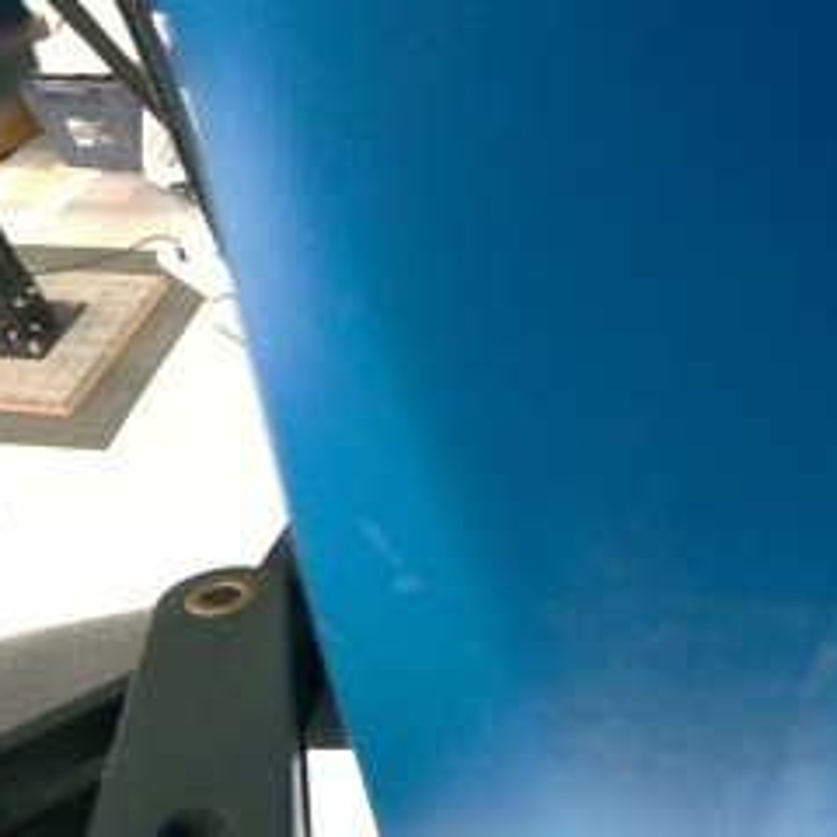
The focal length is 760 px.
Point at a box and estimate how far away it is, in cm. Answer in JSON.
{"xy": [88, 113], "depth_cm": 193.2}
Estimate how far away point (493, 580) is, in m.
0.055
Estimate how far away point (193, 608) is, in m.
0.080
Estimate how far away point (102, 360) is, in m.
1.484
